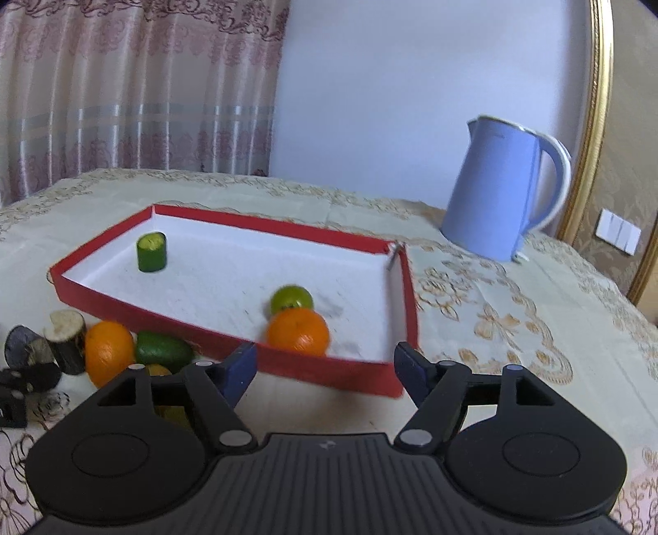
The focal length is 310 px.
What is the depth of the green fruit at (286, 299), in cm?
23.6
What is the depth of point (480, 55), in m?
0.751
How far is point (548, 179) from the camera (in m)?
0.790
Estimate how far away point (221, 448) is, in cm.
5.3
